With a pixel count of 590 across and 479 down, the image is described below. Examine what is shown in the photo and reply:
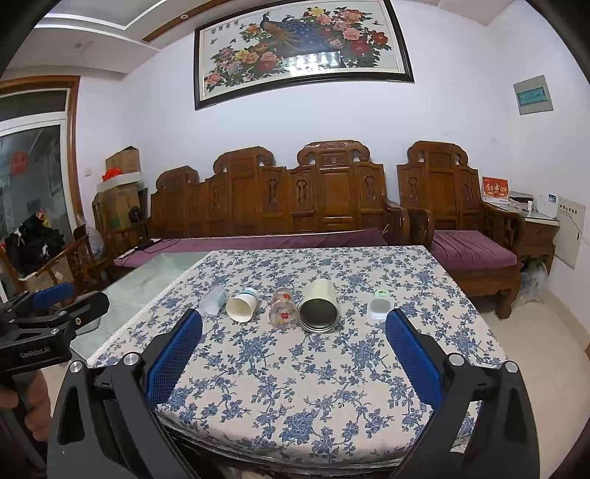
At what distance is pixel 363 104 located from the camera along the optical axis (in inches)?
53.80

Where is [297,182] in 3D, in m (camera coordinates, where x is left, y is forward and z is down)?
(-0.024, 1.609, -0.484)

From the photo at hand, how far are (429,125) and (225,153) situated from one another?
162.5 cm

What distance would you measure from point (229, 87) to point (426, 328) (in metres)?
2.04

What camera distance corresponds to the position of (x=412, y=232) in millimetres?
1072

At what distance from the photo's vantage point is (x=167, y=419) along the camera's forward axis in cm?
27.7

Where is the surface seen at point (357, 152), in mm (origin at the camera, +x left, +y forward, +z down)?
(-456, 1480, -686)

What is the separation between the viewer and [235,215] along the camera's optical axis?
1.75 m

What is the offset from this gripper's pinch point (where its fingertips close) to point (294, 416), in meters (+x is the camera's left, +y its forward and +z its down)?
(-0.001, 0.159, 0.229)

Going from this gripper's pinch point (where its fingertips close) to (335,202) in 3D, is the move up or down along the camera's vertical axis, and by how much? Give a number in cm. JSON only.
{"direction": "up", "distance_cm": 35.9}

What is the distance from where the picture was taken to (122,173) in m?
1.70

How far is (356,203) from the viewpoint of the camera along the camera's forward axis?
153.2cm

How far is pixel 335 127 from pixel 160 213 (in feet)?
5.74

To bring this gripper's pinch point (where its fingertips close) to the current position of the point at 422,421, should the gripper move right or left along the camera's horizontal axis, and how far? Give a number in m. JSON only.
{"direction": "right", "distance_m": 0.198}

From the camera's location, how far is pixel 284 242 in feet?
4.82

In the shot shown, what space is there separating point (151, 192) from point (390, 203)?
2.21m

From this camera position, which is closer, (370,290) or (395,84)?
(370,290)

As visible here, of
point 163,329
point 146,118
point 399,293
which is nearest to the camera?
point 163,329

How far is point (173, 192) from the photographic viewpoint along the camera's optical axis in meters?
1.86

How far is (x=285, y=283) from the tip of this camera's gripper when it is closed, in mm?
595

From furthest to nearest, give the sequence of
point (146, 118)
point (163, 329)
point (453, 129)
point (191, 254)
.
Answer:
point (146, 118) → point (453, 129) → point (191, 254) → point (163, 329)

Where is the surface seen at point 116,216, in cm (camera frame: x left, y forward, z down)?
(164.1, 162.1, -30.1)

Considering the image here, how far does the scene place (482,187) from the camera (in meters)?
1.27

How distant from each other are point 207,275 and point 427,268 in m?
0.81

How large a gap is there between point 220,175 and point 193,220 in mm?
471

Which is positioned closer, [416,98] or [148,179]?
[416,98]

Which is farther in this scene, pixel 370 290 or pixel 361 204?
pixel 361 204
